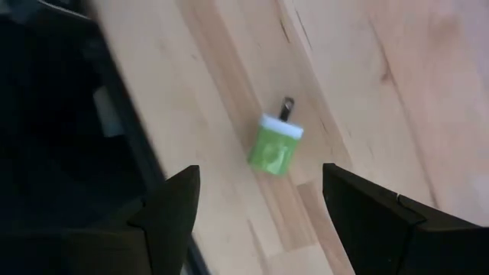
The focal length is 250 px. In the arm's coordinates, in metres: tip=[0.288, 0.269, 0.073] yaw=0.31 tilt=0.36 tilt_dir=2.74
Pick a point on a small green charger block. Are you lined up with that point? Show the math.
Small green charger block: pixel (279, 137)
Where the gripper would land: (283, 153)
Gap right in the picture ≈ -0.002 m
Gap up in the picture ≈ 0.011 m
Picture right, in the arm's axes = (cos(yaw), sin(yaw)) = (cos(0.31), sin(0.31)) = (0.952, 0.305)
Picture up, in the arm's axes = (-sin(yaw), cos(yaw)) = (-0.305, 0.952)
Move = gap right × picture right + gap up × picture up = -0.002 × (0.952, 0.305) + 0.011 × (-0.305, 0.952) = (-0.005, 0.010) m
Goal = tip + move = (0.288, 0.269) + (-0.005, 0.010) = (0.283, 0.279) m
Length of the move = √((-0.005)² + 0.010²) = 0.011 m
Lined up (within 0.02 m)? 0.011 < 0.02, so yes
